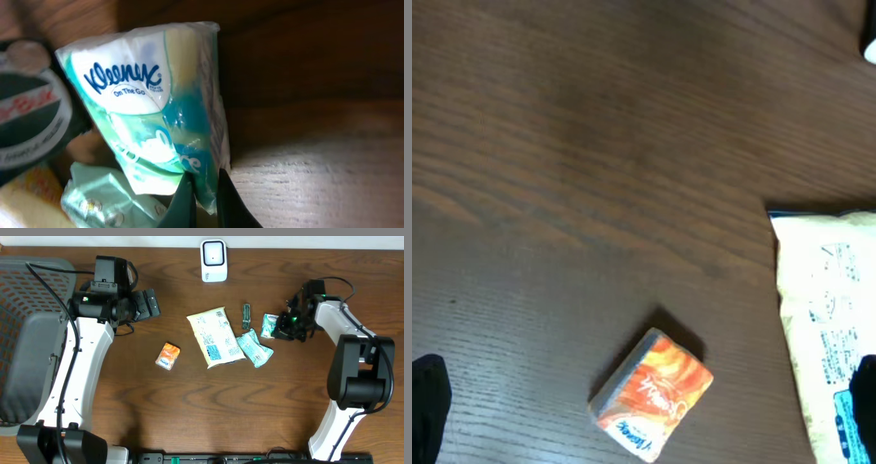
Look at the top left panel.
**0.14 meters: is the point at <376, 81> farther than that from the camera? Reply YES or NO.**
NO

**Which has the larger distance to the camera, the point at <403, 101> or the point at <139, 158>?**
point at <139, 158>

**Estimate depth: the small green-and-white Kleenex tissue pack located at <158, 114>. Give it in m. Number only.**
0.076

